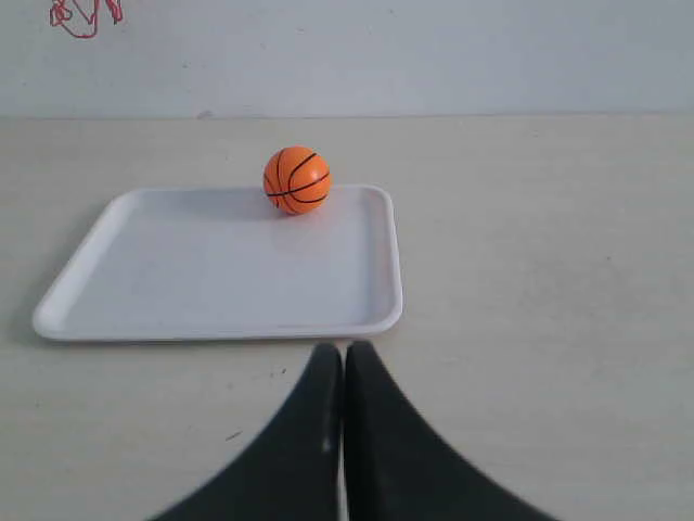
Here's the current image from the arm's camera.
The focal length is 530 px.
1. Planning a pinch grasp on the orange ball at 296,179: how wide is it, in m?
0.058
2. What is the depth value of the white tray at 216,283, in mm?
411
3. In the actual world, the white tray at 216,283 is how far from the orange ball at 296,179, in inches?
4.3
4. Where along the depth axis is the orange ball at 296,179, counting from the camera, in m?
0.447
